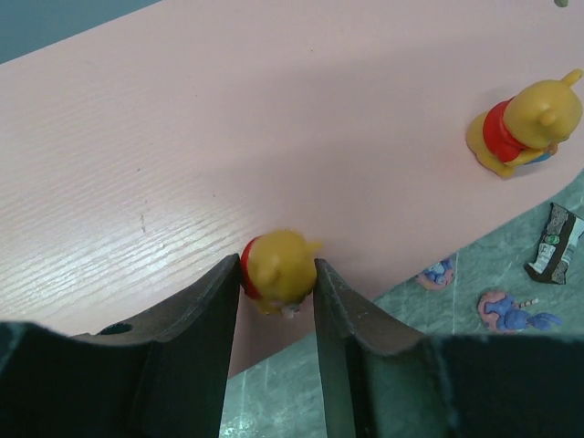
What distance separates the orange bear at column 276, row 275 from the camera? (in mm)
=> 127mm
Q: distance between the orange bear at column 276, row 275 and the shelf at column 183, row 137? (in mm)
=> 85mm
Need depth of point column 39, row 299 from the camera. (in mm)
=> 152mm
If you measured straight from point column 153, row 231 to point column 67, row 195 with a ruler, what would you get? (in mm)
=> 43mm
